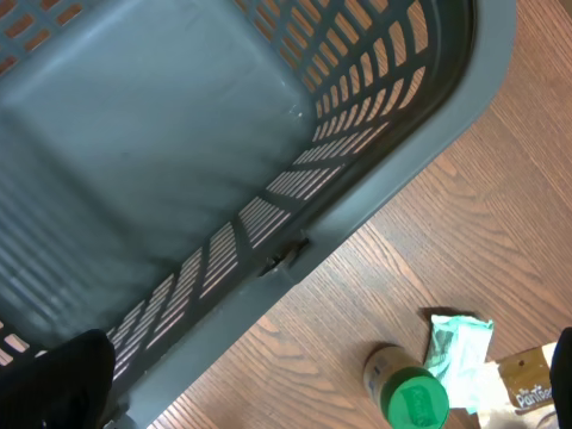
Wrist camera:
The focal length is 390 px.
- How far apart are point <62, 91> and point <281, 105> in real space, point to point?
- 0.220 m
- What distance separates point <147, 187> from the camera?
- 0.419 m
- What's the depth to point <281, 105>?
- 0.427 m
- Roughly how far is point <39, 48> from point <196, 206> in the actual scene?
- 0.208 m
